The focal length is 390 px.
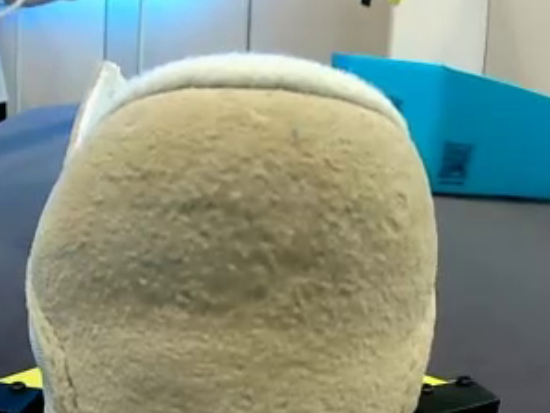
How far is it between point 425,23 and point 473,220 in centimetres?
161.3

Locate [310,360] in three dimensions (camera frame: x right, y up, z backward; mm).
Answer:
(6, -22, -53)

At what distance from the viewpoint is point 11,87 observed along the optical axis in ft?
4.998

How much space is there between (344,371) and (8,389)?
0.242 ft

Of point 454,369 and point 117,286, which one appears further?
point 454,369

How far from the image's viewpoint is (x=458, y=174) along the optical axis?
1.347 feet

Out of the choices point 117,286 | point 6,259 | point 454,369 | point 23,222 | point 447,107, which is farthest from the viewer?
point 447,107

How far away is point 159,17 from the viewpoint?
66.24 inches

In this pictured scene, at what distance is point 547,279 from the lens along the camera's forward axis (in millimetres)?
256

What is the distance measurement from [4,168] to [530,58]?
233.1 centimetres

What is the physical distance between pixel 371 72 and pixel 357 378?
53.5cm

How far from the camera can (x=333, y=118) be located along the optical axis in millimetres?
56

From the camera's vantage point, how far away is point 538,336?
19.0cm

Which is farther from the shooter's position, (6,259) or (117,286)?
(6,259)

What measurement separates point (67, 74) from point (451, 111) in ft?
6.015

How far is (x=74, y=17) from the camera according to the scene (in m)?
1.539

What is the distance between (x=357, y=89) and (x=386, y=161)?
1.3cm

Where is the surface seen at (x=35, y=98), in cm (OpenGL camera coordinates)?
(-117.2, 55.6, -162.1)

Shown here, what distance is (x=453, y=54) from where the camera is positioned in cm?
175.7

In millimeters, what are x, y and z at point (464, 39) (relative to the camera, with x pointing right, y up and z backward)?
(1033, 881, -1767)

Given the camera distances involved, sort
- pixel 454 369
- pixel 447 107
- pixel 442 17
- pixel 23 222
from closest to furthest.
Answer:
pixel 454 369 → pixel 23 222 → pixel 447 107 → pixel 442 17

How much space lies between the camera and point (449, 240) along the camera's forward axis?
306mm

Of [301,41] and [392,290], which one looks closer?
[392,290]
